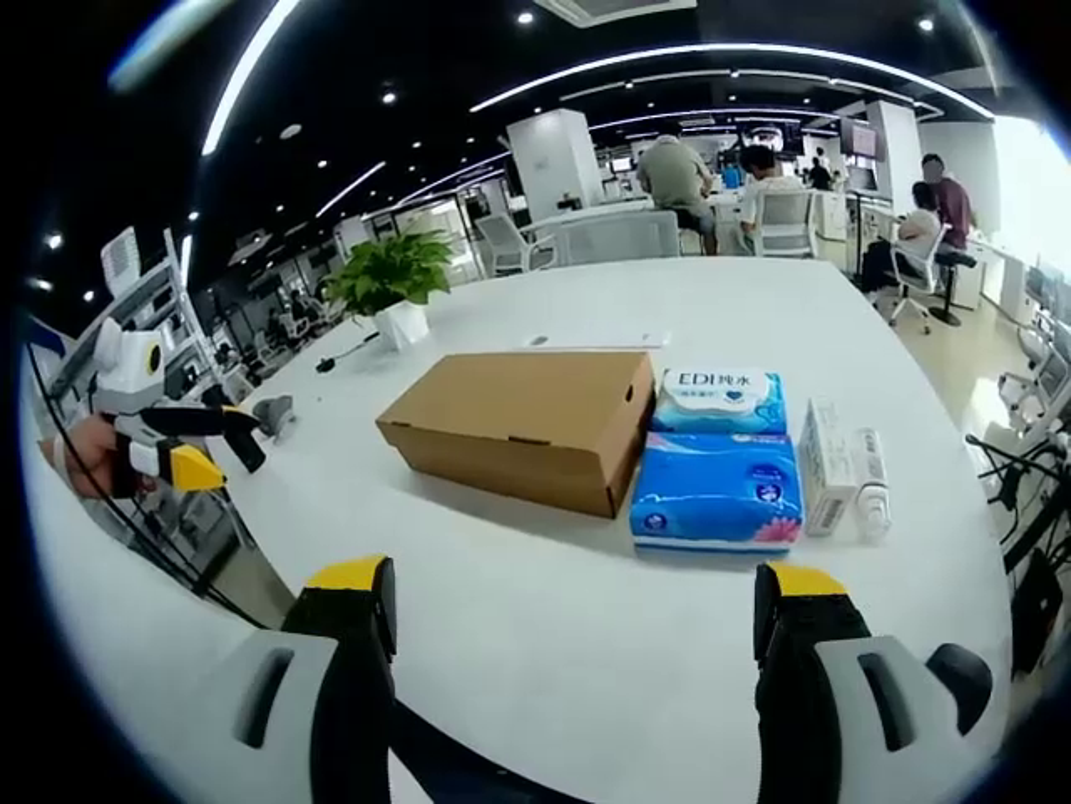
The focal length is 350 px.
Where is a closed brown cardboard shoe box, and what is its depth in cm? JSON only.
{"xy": [527, 419], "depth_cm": 31.7}
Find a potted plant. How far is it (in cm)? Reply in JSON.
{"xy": [394, 268], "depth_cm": 79.6}
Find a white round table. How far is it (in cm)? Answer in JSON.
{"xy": [502, 553], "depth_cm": 31.4}
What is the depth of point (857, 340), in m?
0.431
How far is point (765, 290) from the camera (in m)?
0.666
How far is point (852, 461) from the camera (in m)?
0.211
